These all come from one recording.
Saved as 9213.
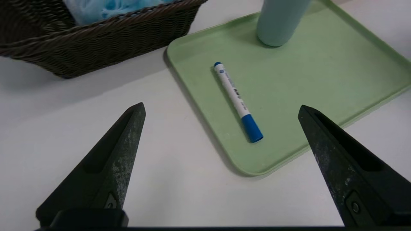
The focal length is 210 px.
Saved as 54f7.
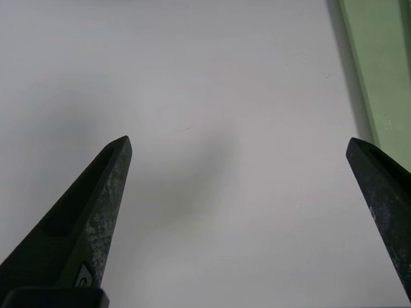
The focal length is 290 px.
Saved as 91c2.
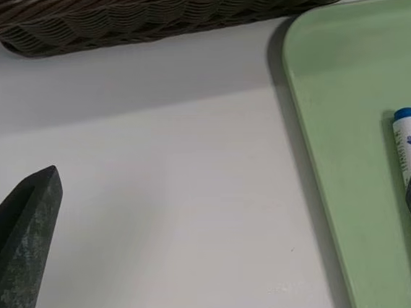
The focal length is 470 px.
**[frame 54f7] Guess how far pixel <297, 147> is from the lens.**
23.6 centimetres

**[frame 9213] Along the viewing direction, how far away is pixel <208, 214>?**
24.7 centimetres

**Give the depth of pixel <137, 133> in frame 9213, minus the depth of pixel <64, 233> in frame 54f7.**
3.7 centimetres

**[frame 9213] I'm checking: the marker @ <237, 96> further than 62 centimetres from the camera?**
No

